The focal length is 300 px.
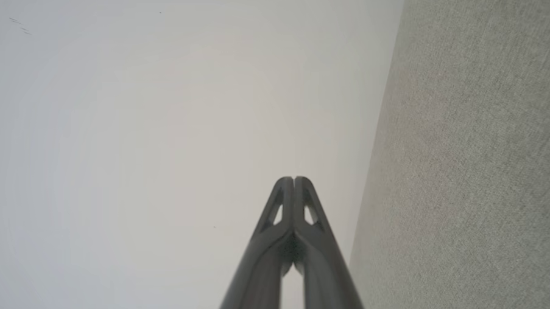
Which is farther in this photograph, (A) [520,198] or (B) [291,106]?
(B) [291,106]

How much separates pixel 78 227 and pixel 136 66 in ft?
1.48

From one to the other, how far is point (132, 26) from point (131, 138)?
225mm

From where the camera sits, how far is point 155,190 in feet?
2.31

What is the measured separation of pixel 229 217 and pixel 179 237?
129 mm

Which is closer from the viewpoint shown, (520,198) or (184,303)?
(520,198)

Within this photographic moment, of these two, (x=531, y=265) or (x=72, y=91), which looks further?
(x=72, y=91)

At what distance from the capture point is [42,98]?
604mm

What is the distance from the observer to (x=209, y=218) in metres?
0.74

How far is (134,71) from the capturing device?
1.924ft

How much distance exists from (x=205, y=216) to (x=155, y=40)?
0.41 meters

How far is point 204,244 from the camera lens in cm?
75.5

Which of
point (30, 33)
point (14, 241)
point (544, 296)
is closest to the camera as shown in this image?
point (544, 296)

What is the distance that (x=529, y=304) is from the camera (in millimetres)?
136

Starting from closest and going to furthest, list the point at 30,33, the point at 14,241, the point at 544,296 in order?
1. the point at 544,296
2. the point at 30,33
3. the point at 14,241

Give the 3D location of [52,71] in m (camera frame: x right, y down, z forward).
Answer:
(-0.419, -0.157, 0.580)

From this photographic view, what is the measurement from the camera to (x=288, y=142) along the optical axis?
26.11 inches

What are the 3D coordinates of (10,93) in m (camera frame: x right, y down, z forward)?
(-0.513, -0.118, 0.596)

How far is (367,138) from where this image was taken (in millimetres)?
652

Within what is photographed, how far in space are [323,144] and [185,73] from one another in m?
0.32

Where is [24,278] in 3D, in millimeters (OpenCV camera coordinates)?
(-685, 339, 829)

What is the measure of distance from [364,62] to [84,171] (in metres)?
0.65

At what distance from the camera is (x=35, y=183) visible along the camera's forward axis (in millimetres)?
698
